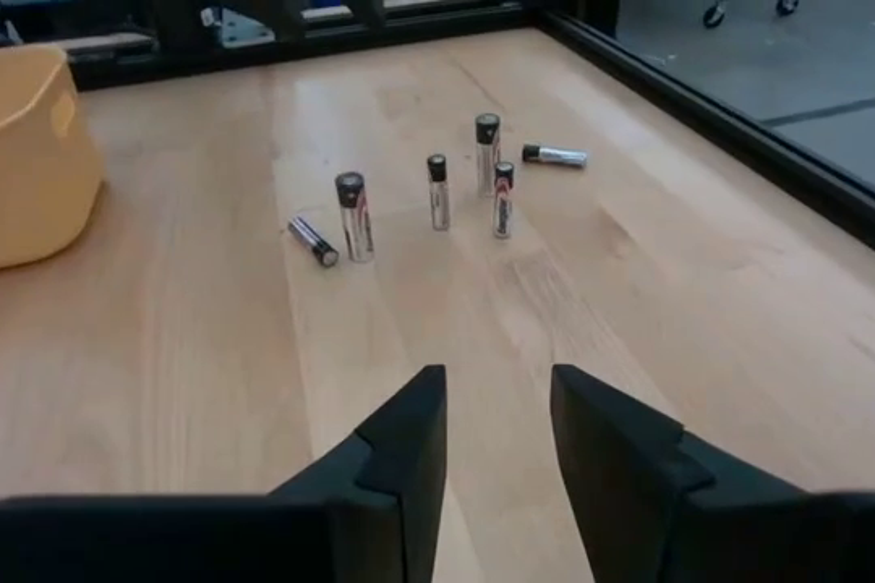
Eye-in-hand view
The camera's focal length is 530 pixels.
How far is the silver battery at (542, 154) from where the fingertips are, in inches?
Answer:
The silver battery at (542, 154) is 10.7 in away.
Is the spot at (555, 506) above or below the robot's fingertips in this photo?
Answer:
The spot at (555, 506) appears below the robot's fingertips in the photo.
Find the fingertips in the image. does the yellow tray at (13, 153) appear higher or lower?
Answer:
In the image, the yellow tray at (13, 153) appears higher than the fingertips.
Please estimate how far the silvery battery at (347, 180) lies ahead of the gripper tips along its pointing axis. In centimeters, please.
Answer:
That'd be 16.1 cm.
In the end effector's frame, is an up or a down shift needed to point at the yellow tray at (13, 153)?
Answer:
Move the gripper up.
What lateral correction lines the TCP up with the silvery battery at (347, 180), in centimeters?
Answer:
Should be 6.1 cm to the left.
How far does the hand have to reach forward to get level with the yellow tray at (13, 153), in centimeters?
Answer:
Around 16.6 cm to go.
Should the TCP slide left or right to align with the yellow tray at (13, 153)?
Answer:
That's left.
